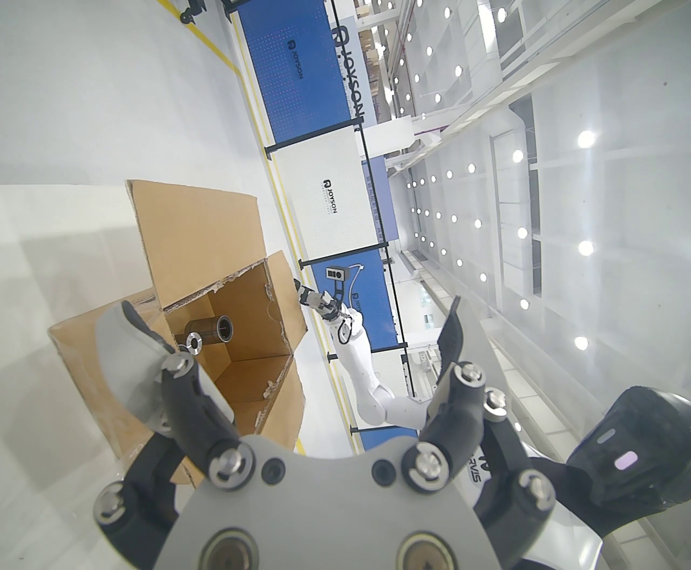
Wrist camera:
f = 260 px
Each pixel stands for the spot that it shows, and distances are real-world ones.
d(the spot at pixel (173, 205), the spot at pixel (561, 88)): 6.15 m.
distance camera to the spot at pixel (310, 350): 3.19 m.
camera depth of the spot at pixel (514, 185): 5.05 m.
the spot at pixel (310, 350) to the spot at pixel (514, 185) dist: 5.24 m.
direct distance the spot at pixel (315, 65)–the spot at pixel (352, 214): 1.61 m.
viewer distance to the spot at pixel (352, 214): 3.01 m.
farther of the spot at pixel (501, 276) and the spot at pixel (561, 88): The spot at pixel (501, 276).
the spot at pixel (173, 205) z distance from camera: 0.26 m.
